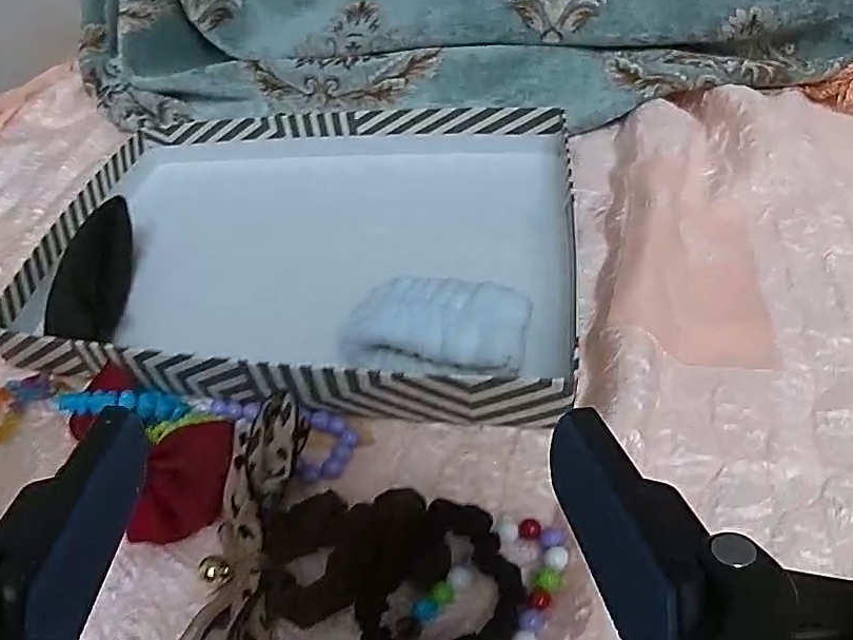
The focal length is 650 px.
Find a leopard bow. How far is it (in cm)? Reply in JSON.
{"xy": [249, 585], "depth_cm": 22.4}
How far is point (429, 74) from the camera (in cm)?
50.9
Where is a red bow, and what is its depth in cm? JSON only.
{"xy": [180, 474], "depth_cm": 26.6}
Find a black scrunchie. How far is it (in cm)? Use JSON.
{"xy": [97, 275], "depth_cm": 38.2}
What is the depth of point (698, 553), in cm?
6.8
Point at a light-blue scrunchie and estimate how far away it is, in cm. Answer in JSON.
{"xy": [437, 329], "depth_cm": 28.6}
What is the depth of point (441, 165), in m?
0.441
